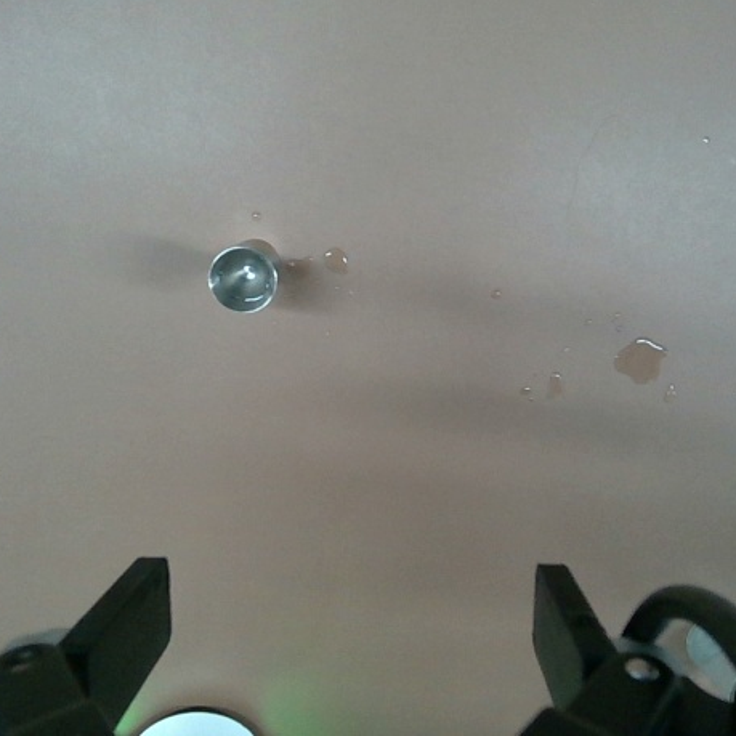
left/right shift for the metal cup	left 95 mm
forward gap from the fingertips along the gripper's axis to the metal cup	296 mm
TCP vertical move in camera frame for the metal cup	up
